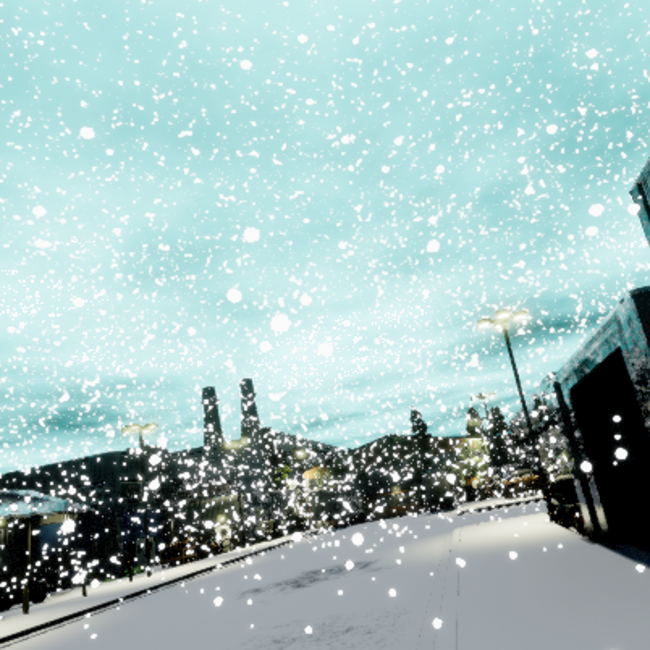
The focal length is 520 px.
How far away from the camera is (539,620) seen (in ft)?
25.8

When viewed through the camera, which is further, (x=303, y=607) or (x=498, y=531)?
(x=498, y=531)

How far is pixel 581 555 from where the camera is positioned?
41.4 ft

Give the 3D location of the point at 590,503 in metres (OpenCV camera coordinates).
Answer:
(7.94, 5.32, 14.41)

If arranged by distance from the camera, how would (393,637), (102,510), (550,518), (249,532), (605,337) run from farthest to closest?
(249,532) → (102,510) → (550,518) → (605,337) → (393,637)

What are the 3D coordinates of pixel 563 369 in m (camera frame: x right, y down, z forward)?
(6.74, 1.28, 13.92)

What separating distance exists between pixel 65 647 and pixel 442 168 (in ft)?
54.9

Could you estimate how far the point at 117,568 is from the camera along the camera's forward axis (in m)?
42.4

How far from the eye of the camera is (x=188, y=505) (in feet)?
167

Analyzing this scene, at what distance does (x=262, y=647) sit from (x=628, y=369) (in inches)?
374

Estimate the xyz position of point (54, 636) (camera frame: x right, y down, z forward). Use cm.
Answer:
(-914, 1071, 1782)

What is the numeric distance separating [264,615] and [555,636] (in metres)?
9.63

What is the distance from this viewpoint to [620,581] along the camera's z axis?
927cm

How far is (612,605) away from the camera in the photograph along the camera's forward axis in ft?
25.8

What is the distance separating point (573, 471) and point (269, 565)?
19.6 metres

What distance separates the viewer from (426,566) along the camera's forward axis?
17.5 metres

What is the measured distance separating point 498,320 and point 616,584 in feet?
57.2

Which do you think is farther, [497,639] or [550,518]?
[550,518]

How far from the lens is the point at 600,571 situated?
1041cm

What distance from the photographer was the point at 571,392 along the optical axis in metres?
14.5

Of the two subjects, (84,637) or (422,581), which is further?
(84,637)

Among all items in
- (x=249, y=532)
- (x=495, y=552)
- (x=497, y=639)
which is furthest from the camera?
(x=249, y=532)

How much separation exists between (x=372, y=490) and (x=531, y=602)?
5998cm
